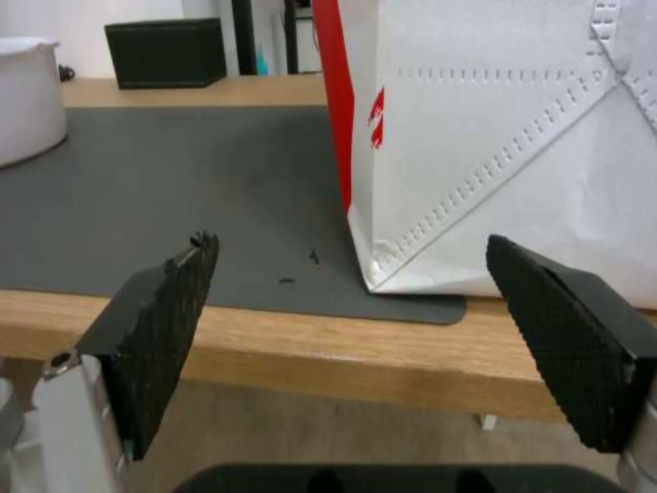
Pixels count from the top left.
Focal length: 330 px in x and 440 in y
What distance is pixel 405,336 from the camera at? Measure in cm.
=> ~20.2 centimetres
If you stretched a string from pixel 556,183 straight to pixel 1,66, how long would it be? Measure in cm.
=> ~51.2 centimetres
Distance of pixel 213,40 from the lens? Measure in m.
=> ~0.718 metres
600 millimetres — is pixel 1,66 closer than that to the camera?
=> Yes
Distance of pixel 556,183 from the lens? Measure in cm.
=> ~17.3 centimetres
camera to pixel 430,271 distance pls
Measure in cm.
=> ~20.7 centimetres
